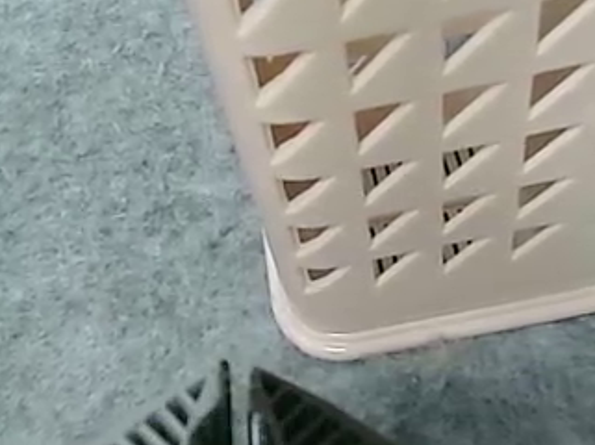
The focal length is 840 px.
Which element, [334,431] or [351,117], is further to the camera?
[351,117]

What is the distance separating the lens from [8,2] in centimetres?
30.0

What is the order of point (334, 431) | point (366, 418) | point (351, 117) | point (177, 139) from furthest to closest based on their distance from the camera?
point (177, 139)
point (366, 418)
point (351, 117)
point (334, 431)

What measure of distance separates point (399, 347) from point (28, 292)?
0.338 feet

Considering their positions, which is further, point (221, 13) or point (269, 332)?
point (269, 332)

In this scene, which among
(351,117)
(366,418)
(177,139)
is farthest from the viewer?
(177,139)

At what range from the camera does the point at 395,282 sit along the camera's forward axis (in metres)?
0.184

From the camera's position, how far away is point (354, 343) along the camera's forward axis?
0.197 meters

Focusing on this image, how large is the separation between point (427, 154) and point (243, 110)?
1.38 inches

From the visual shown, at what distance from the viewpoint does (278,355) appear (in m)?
0.203

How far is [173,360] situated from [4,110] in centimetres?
11.1

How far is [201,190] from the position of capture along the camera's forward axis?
0.236m

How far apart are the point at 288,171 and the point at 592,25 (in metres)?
0.056

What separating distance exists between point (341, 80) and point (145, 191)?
117 mm

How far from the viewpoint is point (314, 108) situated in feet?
0.457

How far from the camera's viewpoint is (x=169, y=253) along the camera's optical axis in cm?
22.6

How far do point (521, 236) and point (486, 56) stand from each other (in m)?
0.055

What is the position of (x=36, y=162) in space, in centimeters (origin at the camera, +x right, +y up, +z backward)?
(-7.8, 1.8, -25.4)

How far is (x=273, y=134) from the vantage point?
0.486 ft

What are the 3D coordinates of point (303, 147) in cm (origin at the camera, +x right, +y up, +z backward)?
(0.1, 1.3, -14.6)

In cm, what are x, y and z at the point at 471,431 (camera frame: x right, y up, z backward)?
(3.8, -4.6, -18.2)

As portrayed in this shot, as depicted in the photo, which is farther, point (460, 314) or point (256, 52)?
point (460, 314)

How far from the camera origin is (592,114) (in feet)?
0.485
